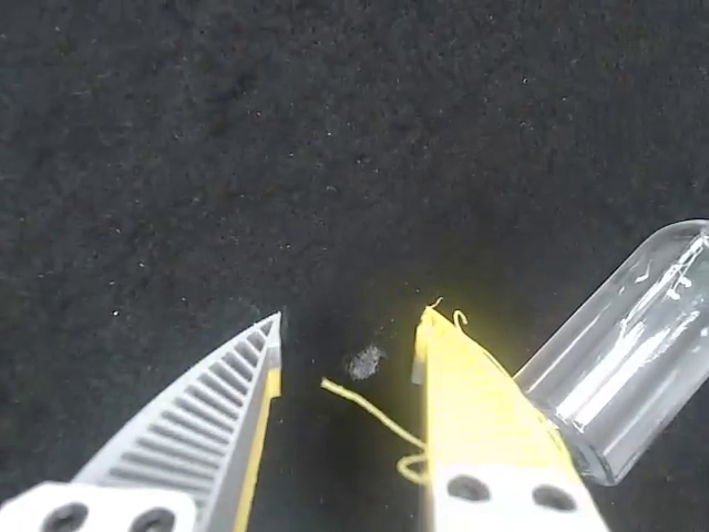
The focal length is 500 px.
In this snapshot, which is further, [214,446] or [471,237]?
[471,237]

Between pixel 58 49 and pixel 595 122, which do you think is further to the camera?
pixel 595 122

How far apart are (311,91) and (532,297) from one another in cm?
10.2

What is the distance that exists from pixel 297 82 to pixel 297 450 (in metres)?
0.114

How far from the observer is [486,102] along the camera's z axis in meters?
0.172

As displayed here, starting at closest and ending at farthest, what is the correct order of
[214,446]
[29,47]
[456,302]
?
[214,446] < [29,47] < [456,302]

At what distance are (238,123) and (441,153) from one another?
0.217 ft

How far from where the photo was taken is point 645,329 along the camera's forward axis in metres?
0.150

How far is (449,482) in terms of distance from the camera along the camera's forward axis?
0.253 ft

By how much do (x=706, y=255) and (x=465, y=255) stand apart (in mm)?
72

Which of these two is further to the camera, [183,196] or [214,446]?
[183,196]

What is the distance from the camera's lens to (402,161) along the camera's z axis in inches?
6.44

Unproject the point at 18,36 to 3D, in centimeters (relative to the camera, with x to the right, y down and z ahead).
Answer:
(-8.8, -6.1, 13.7)

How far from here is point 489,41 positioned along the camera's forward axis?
0.172 meters

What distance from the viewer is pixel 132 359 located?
5.68 inches

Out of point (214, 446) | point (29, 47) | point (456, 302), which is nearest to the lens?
point (214, 446)

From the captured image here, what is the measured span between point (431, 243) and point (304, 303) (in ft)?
0.153

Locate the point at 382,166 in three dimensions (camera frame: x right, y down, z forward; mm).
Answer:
(13, -30, 162)

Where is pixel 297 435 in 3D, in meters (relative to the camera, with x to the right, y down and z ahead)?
(-0.014, 0.055, 0.157)

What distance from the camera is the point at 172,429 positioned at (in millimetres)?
89

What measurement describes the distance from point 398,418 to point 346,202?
0.237 ft

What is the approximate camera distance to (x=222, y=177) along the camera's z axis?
0.491ft

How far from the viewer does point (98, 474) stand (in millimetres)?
78
